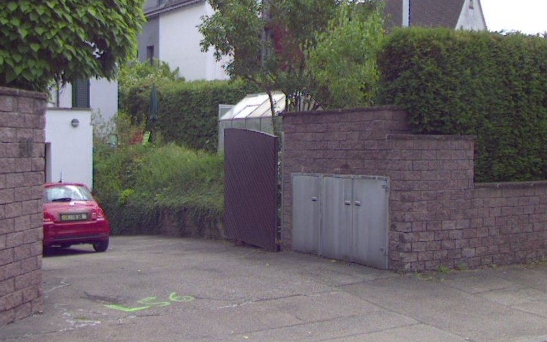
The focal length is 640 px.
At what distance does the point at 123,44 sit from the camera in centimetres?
809

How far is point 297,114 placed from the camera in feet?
33.5

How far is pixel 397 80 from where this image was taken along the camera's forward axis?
29.7 feet

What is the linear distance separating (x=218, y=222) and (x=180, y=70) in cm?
1361

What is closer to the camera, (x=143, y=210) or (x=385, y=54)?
(x=385, y=54)

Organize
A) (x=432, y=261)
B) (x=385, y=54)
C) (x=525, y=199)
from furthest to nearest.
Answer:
(x=525, y=199) → (x=385, y=54) → (x=432, y=261)

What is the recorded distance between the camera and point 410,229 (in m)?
8.72

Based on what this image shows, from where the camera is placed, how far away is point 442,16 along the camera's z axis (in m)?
9.21

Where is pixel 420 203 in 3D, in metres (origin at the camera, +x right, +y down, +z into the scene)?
(1.91, 0.41, 8.76)

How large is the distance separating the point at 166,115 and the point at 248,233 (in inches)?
545

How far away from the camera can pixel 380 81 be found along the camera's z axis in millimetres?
9309

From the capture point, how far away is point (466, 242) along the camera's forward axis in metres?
9.30

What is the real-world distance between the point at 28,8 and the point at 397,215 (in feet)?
16.9

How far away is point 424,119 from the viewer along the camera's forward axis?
918 cm

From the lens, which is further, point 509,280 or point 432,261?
point 432,261

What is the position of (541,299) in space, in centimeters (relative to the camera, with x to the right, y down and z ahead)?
(288, 134, 737)

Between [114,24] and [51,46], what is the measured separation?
30.8 inches

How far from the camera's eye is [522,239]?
394 inches

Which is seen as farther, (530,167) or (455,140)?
(530,167)

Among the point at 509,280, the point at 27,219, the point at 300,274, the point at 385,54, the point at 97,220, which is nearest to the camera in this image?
the point at 27,219

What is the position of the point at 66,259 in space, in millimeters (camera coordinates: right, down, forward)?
(-2831, 1174, 8565)

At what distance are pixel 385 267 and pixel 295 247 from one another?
1707 mm

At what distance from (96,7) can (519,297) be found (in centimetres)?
565
